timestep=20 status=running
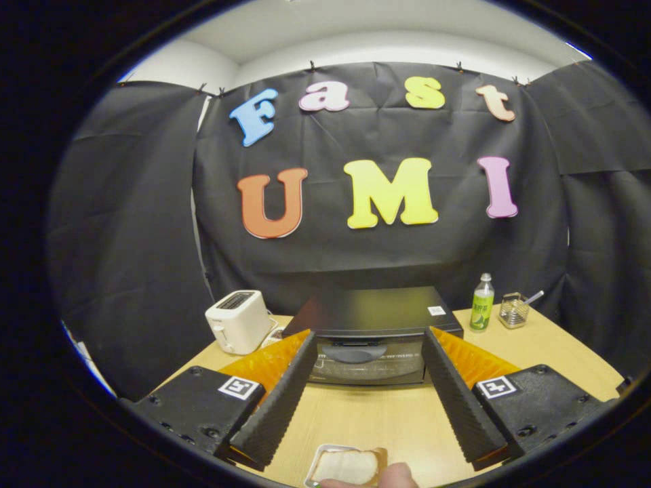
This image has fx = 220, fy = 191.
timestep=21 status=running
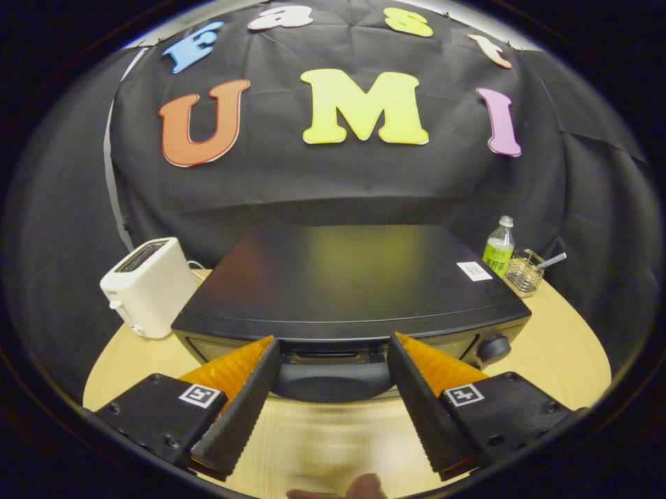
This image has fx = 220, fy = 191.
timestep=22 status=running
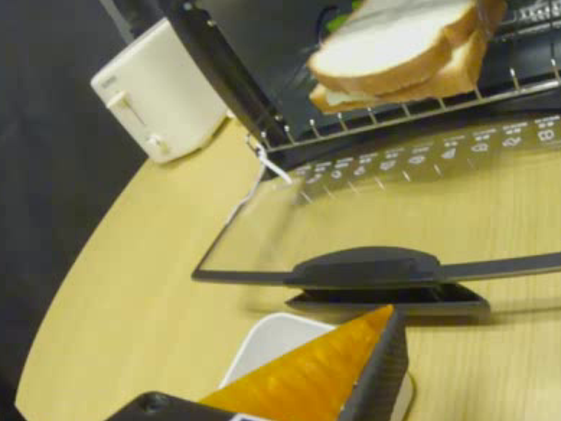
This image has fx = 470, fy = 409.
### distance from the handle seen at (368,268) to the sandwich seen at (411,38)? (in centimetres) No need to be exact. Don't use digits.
fourteen centimetres

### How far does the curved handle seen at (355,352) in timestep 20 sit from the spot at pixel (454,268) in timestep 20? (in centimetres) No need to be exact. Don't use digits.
sixty-one centimetres

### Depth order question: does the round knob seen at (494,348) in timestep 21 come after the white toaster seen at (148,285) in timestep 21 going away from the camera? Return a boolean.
false

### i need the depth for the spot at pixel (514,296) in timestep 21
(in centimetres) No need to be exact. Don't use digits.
sixteen centimetres

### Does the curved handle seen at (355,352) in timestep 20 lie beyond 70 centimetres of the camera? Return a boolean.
false

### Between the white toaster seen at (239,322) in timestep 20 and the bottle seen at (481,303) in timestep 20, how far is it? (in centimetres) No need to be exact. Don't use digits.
sixty-eight centimetres

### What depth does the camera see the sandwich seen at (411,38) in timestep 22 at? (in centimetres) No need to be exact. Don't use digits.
twenty-two centimetres

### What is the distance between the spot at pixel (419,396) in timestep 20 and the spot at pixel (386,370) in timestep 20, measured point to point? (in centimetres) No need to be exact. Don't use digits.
twelve centimetres

